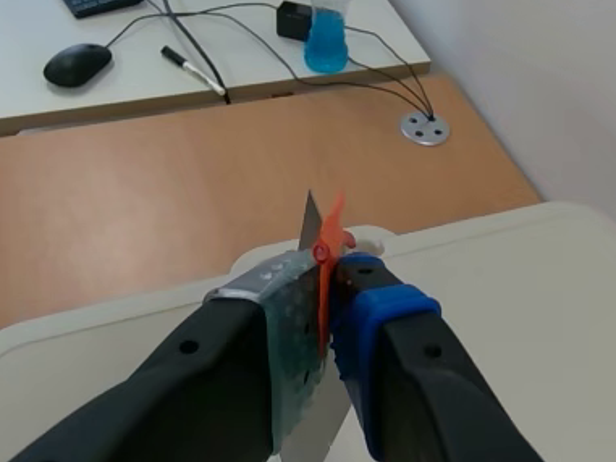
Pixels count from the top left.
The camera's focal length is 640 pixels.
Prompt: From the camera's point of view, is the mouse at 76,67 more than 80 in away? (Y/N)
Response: N.

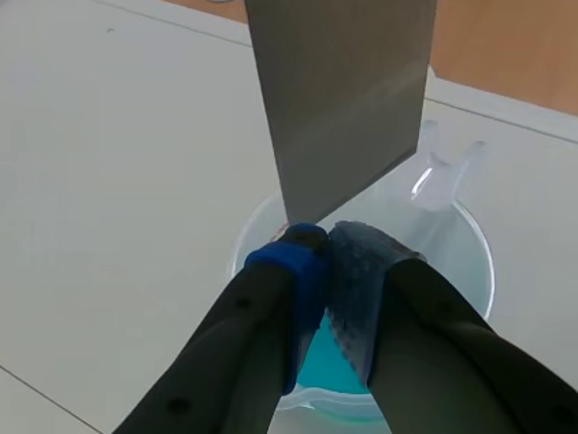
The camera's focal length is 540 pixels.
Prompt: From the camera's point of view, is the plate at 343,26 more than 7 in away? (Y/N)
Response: N.

